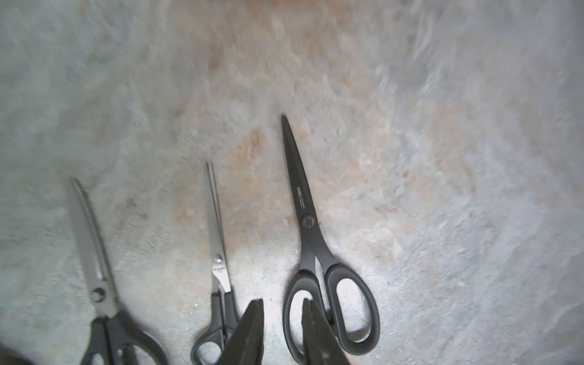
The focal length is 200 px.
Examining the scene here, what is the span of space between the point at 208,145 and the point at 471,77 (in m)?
0.192

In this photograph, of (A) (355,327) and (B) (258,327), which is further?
(A) (355,327)

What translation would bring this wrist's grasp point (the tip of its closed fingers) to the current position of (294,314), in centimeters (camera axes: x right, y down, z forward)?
(0.6, 3.9, 5.7)

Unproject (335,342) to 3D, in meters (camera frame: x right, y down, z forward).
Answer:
(0.015, 0.046, 0.064)

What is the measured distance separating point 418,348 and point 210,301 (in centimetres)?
16.1

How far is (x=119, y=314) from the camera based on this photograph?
0.475 ft

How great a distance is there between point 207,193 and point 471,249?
7.81 inches

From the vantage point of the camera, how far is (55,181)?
143mm

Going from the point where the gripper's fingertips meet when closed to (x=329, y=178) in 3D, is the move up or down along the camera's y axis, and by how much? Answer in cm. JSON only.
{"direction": "up", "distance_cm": 5.6}

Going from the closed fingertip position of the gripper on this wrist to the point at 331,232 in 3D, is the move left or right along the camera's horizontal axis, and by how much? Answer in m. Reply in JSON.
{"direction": "right", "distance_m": 0.032}

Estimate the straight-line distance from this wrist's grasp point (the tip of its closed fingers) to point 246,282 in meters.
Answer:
0.064

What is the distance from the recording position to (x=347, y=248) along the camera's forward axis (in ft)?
0.493

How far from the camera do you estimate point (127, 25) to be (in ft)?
0.457

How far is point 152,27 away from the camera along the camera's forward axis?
14.0 centimetres

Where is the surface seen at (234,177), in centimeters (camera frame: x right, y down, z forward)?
(-3.7, -0.6, 14.6)

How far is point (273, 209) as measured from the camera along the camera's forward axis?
0.148 meters

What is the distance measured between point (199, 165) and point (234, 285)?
3.35 inches

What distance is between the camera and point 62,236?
14.5cm

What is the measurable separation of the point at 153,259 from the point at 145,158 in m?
0.068

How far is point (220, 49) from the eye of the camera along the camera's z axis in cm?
14.1

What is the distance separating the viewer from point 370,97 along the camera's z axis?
0.474 ft

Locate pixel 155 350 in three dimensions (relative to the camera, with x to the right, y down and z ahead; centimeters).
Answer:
(-9.4, 10.9, 14.5)

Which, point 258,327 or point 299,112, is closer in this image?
point 258,327

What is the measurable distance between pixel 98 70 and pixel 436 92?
0.777 feet
